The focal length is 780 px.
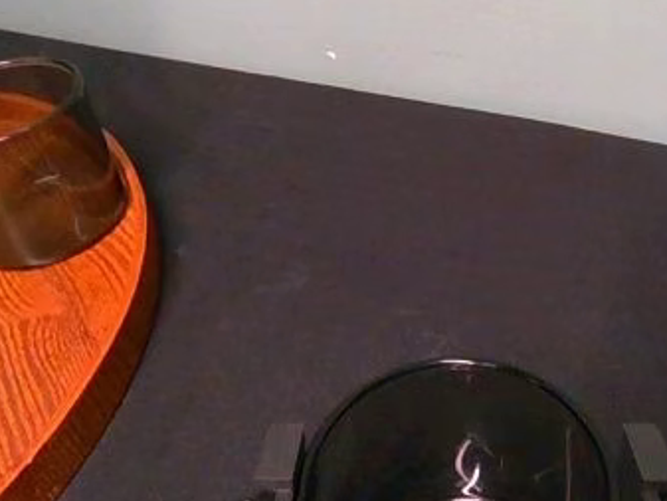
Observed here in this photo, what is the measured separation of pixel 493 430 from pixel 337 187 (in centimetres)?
16.9

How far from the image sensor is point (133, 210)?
336 millimetres

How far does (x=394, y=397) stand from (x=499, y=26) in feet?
0.725

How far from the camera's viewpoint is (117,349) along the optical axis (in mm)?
264

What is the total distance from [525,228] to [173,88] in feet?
0.729

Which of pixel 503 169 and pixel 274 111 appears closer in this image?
pixel 503 169

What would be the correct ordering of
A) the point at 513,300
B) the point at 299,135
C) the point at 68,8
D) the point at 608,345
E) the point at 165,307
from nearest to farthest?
the point at 608,345 → the point at 513,300 → the point at 165,307 → the point at 299,135 → the point at 68,8

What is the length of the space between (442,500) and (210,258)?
14.9 centimetres

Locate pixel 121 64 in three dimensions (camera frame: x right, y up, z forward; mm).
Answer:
(-121, 108, 463)

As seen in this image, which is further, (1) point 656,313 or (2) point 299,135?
(2) point 299,135

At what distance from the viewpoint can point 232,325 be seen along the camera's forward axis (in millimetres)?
284

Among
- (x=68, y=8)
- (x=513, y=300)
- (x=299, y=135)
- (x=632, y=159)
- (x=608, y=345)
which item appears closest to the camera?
(x=608, y=345)

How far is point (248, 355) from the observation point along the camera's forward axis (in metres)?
0.271

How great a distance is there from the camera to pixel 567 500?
0.599 feet

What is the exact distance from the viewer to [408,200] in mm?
322

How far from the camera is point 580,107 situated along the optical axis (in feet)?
1.152

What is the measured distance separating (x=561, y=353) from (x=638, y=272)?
49 millimetres

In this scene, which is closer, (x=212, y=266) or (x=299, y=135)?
(x=212, y=266)

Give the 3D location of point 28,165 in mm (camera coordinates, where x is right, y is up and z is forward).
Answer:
(-108, 31, 292)

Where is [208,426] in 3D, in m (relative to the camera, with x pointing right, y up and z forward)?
(-0.038, -0.054, 0.251)

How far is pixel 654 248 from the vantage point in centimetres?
27.8

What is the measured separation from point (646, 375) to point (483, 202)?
10.4 cm

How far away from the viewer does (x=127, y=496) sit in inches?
9.36
